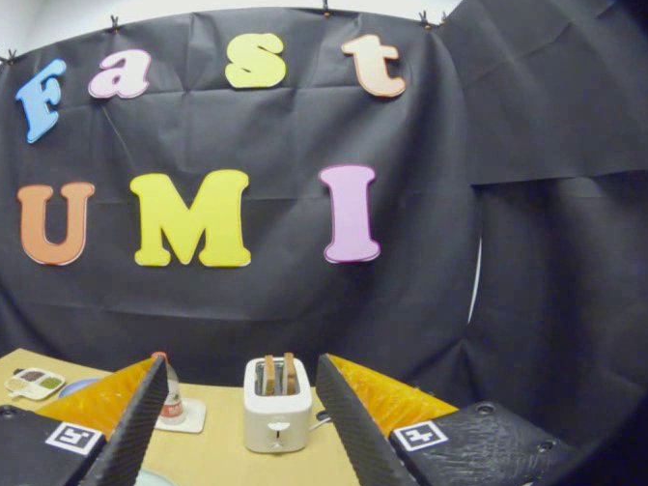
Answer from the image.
Input: Point (304, 40) — depth? Tell me briefly.
Output: That's 84.3 cm.
Input: Point (418, 270) — depth? Tell me briefly.
Output: That's 89.1 cm.
Input: Point (355, 302) — depth? Tell me briefly.
Output: That's 89.6 cm.
Input: Point (342, 7) — depth? Tell me briefly.
Output: That's 87.4 cm.
